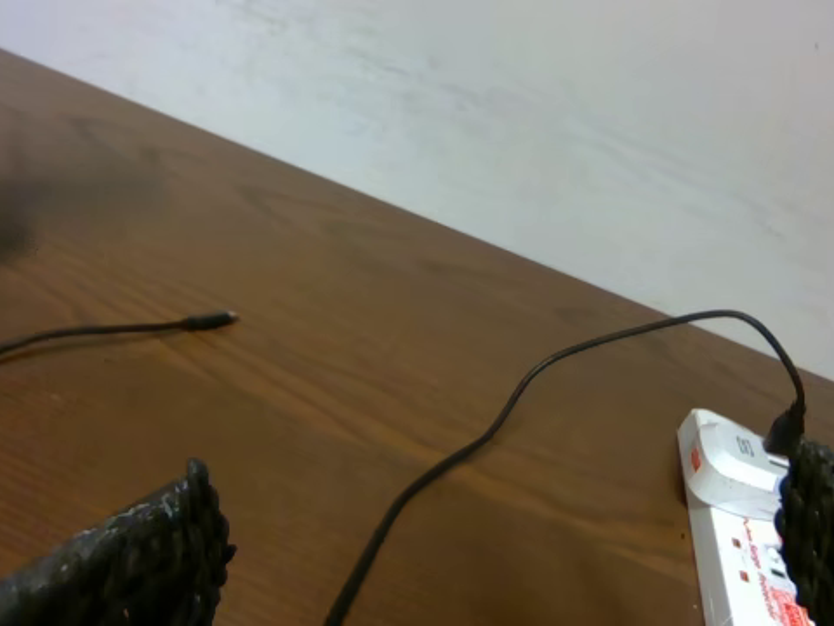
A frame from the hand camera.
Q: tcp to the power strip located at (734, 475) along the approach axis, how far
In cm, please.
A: 18.3
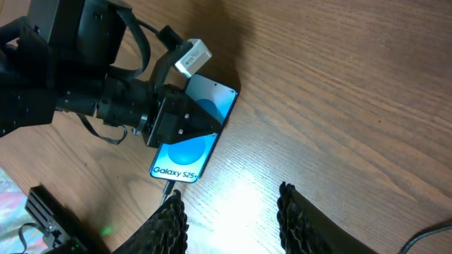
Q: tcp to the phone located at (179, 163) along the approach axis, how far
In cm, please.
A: 20.1
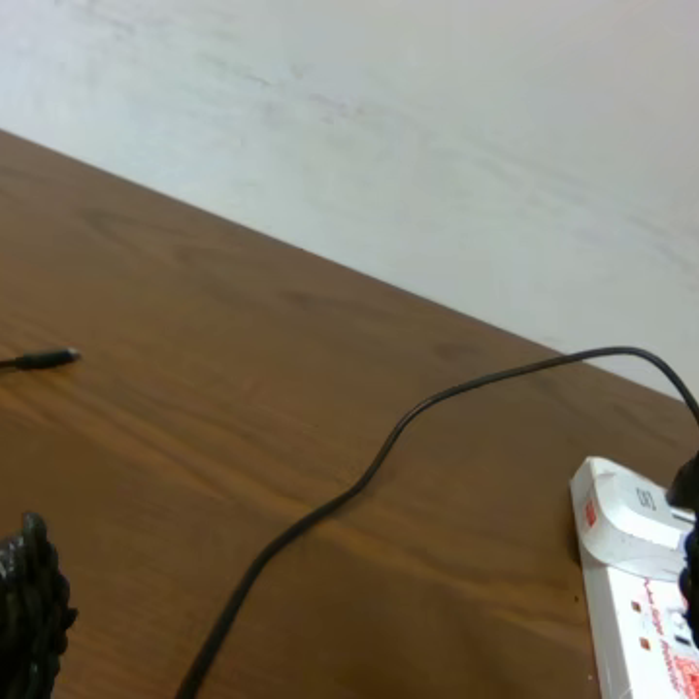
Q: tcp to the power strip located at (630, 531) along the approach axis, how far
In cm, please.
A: 18.3
